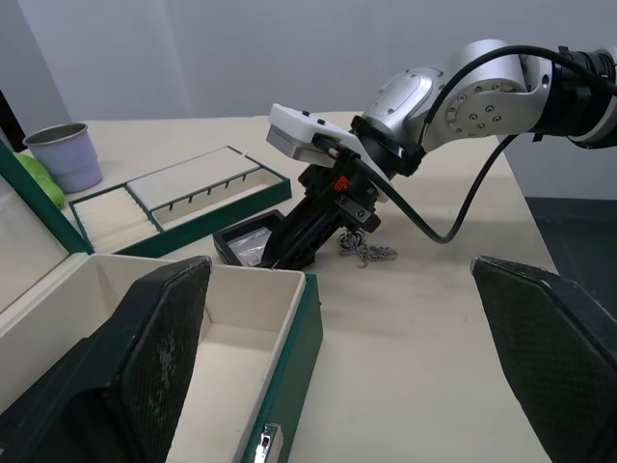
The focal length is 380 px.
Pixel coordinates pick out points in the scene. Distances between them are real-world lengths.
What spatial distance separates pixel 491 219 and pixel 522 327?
305mm

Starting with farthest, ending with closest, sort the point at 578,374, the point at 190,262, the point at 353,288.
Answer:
the point at 353,288 → the point at 190,262 → the point at 578,374

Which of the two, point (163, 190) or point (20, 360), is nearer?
point (20, 360)

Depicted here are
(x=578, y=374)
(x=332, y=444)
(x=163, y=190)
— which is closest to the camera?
(x=578, y=374)

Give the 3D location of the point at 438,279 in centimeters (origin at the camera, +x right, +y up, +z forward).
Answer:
(10.2, -3.7, 30.0)

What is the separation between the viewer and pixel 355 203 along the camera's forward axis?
0.274 m

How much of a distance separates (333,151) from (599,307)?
20.3 cm

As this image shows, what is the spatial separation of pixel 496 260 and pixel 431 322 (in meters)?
0.186

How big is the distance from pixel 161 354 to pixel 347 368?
0.194 meters

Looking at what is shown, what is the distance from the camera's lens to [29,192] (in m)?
0.246

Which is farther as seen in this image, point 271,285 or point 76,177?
point 76,177

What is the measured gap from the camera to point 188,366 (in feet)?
0.272

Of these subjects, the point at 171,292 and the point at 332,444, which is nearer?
the point at 171,292

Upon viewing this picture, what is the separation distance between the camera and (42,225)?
10.20 inches

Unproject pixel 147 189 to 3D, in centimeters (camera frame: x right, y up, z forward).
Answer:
(-20.1, 5.3, 47.1)

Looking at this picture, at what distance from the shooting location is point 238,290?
0.803ft

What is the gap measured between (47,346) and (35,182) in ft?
0.347

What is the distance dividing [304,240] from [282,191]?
0.148 metres

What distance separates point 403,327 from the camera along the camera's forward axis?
0.872ft

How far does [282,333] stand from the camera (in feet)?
0.620

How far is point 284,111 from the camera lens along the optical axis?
25.5 cm

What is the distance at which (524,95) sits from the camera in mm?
255

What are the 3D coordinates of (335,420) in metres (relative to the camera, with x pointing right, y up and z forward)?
(0.015, -0.108, 0.217)
